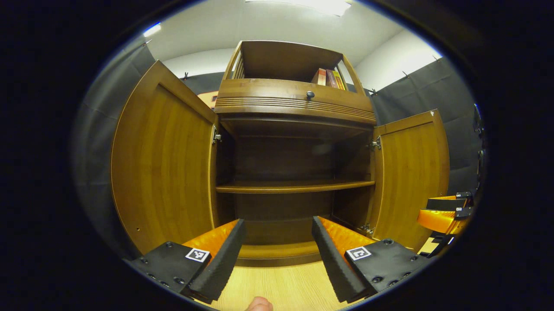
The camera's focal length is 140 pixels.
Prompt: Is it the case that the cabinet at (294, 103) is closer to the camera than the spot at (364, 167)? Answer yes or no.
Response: yes

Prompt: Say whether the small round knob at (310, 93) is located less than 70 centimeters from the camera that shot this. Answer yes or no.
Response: yes

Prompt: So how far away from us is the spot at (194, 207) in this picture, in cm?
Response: Estimated at 23.5 centimeters.

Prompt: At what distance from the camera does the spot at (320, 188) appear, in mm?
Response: 397 millimeters from the camera.

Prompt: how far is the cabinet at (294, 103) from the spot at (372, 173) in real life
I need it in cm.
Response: Looks like 40.1 centimeters.

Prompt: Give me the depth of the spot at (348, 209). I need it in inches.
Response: 22.8 inches, roughly.

